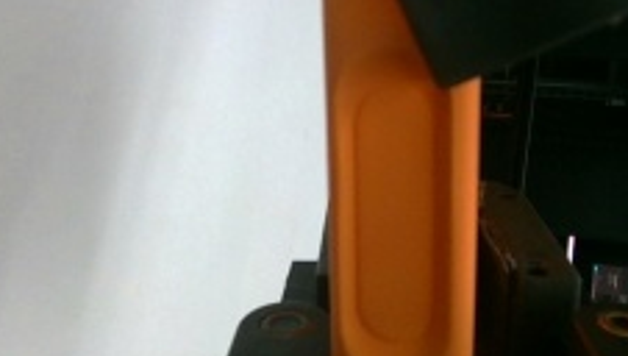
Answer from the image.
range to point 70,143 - 0.196 metres
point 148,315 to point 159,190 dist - 0.049 metres
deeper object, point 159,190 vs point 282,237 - point 282,237
